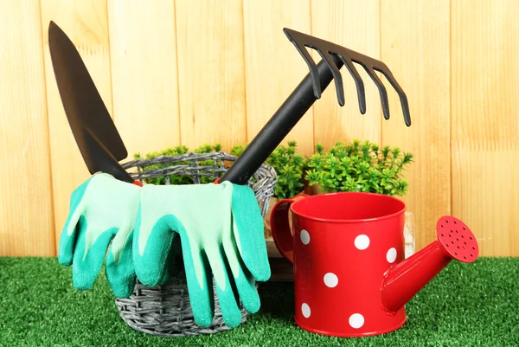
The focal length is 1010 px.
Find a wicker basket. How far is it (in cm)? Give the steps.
Location: (174, 292)
Endpoints: (158, 334), (208, 154)
Apparent span = sqrt((208 - 158)^2 + (334 - 154)^2) = 187 px
Real span ≈ 19.8 cm
Distance from the camera = focal length * real span / apparent span = 1010 * 19.8 / 187 = 106.9 cm
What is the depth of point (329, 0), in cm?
131.5
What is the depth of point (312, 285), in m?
1.064
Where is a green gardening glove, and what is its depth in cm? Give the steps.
Location: (204, 244)
Endpoints: (147, 185), (258, 308)
Apparent span = sqrt((258 - 147)^2 + (308 - 185)^2) = 166 px
Real span ≈ 16.1 cm
Distance from the camera = focal length * real span / apparent span = 1010 * 16.1 / 166 = 98.0 cm
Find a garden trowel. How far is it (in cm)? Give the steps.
Location: (85, 108)
Endpoints: (50, 22), (119, 179)
Apparent span = sqrt((119 - 50)^2 + (179 - 22)^2) = 171 px
Real span ≈ 18.9 cm
Distance from the camera = focal length * real span / apparent span = 1010 * 18.9 / 171 = 111.6 cm
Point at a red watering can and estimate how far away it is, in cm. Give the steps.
Location: (359, 260)
Endpoints: (279, 251), (475, 260)
Apparent span = sqrt((475 - 279)^2 + (260 - 251)^2) = 196 px
Real span ≈ 20.3 cm
Distance from the camera = focal length * real span / apparent span = 1010 * 20.3 / 196 = 104.6 cm
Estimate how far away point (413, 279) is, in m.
1.040
